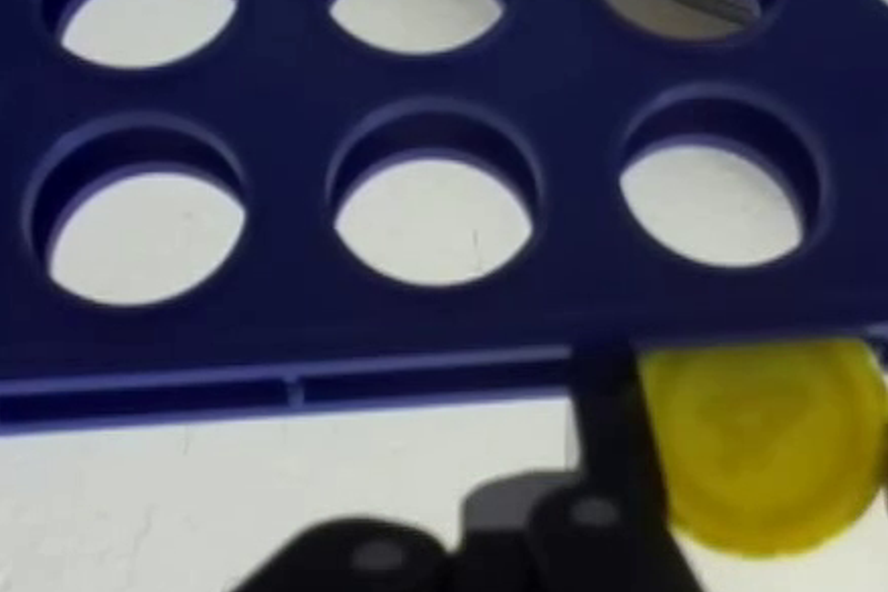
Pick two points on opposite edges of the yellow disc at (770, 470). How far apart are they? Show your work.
Physical size ≈ 2.4 cm
Opposite edges: (762, 342), (776, 559)
Apparent size = √((776 - 762)² + (559 - 342)²) = 217 px
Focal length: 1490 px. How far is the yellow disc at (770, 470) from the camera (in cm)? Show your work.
Depth = focal length × physical size / apparent size = 1490 × 2.4 / 217 = 16.5 cm
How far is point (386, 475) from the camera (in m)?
0.371
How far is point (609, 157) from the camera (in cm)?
17.4
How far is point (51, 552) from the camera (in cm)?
28.9
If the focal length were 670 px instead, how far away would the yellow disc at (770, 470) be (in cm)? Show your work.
Depth = focal length × physical size / apparent size = 670 × 2.4 / 217 = 7.4 cm
